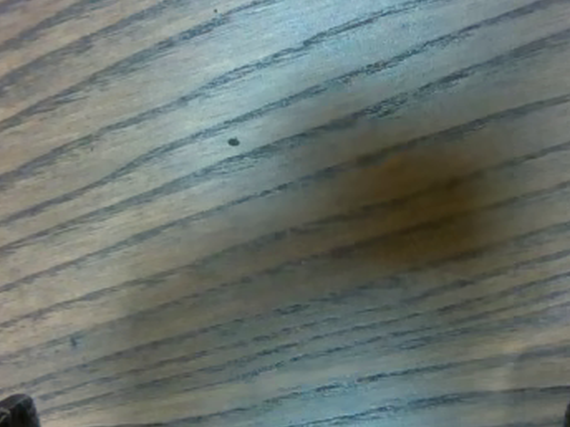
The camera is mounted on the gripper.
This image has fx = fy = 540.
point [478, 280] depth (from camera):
12.0 cm
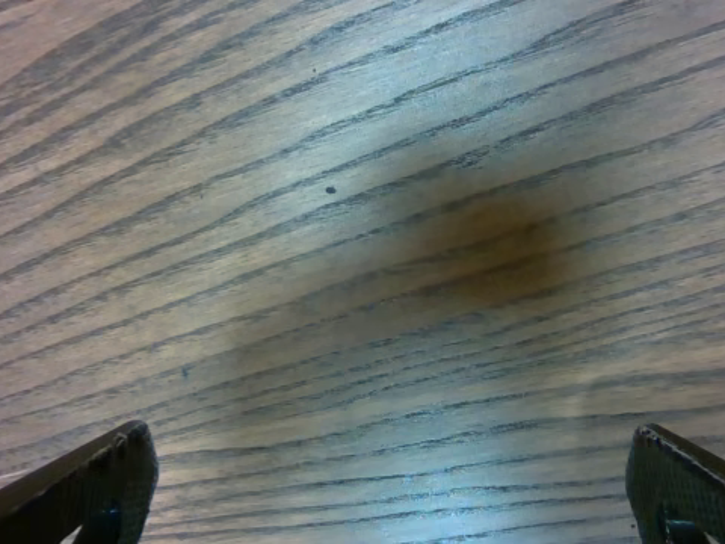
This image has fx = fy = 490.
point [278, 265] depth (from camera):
12.9 cm
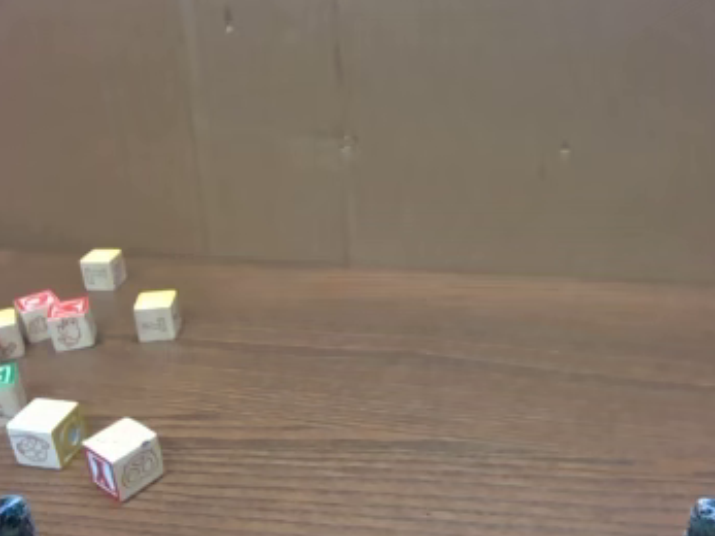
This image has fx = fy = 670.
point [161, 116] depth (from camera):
64.5 cm
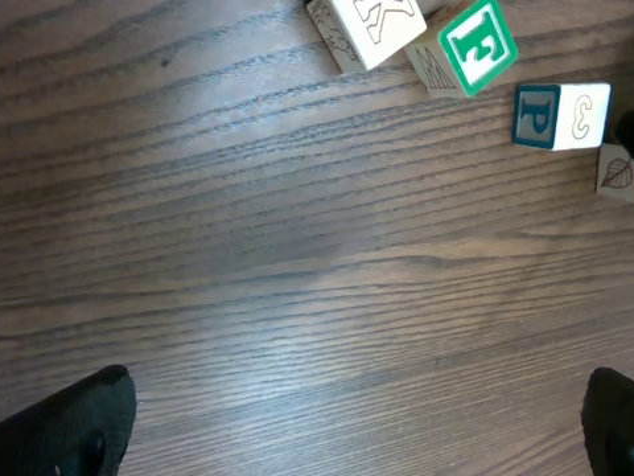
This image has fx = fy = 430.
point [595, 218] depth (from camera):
25.2 cm
